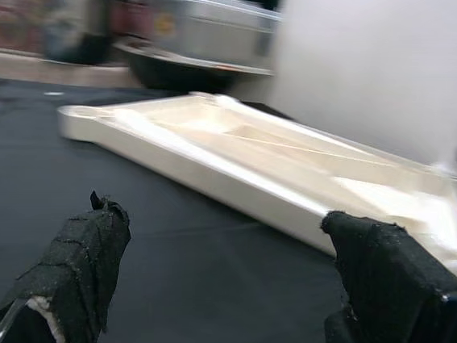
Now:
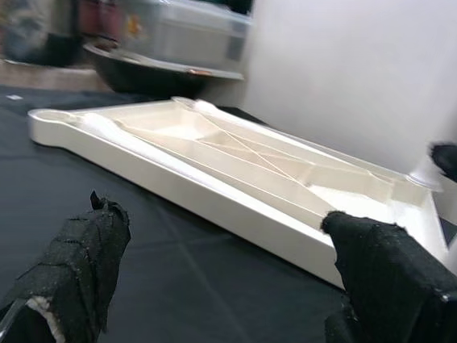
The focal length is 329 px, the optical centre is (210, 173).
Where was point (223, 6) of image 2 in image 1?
[252, 2]
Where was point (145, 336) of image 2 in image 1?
[176, 312]
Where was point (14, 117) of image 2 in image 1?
[50, 112]
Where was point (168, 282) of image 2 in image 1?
[197, 265]
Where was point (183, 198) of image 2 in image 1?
[211, 188]
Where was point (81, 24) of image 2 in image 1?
[114, 24]
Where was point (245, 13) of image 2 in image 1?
[274, 9]
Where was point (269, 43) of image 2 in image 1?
[298, 39]
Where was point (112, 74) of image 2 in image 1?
[143, 71]
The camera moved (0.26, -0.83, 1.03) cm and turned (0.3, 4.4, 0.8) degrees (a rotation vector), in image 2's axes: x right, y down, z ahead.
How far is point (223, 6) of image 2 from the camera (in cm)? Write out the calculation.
Match in image 1: (252, 2)
Lens distortion: small
Without the rotation = (252, 2) rotated by (-0.3, -4.4, -0.8) degrees = (224, 5)
Shift in x = 224 - 223 = 1 px, too small to triangulate
Estimated depth ≈ 82.6 cm
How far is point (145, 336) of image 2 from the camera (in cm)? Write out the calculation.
Match in image 1: (176, 312)
Lens distortion: small
Without the rotation = (176, 312) rotated by (-0.3, -4.4, -0.8) degrees = (152, 316)
Shift in y = 316 - 336 = -20 px
Pixels from centre = 316 - 173 = 143 px
Depth = (focal length × move down - pixels from centre × move ahead) / shift = (329 × (-0.83) - 143 × 1.03) / (-20) = (-273.07 - 147.29) / (-20) = -420.36 / (-20) = 21.0 cm
